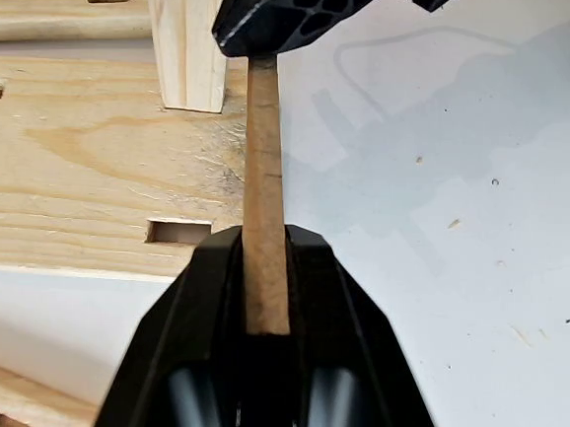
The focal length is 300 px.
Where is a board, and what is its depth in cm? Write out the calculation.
Position in the image: (69, 173)
Edge pixels: (87, 274), (92, 61)
Size in pixels = √((92 - 87)² + (274 - 61)²) = 213 px
True size ≈ 13.2 cm
Distance = focal length · true size / size in pixels = 300 · 13.2 / 213 = 18.6 cm
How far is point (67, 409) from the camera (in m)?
0.16
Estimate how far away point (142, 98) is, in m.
0.18
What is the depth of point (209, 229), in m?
0.18
